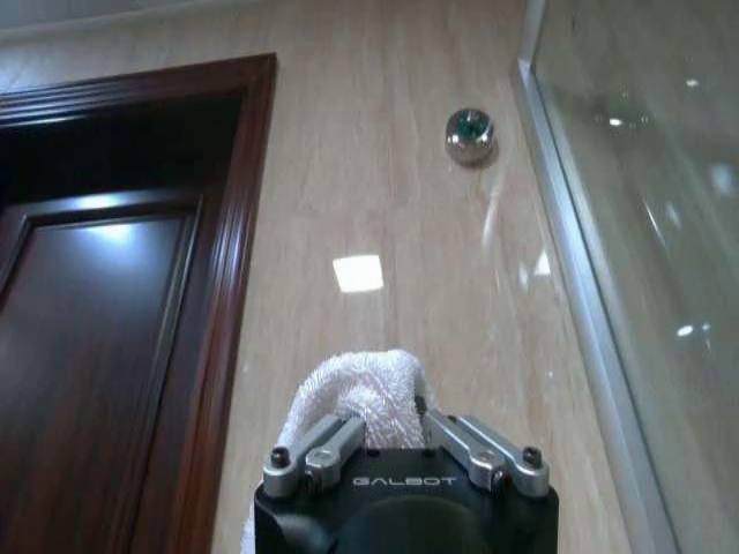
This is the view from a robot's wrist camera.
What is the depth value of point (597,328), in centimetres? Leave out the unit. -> 49.3
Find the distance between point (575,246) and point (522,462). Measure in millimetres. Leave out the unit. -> 491
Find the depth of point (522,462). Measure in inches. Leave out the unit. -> 5.1
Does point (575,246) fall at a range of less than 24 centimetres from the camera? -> No
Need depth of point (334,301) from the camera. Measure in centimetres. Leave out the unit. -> 58.2
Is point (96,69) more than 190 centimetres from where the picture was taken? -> No
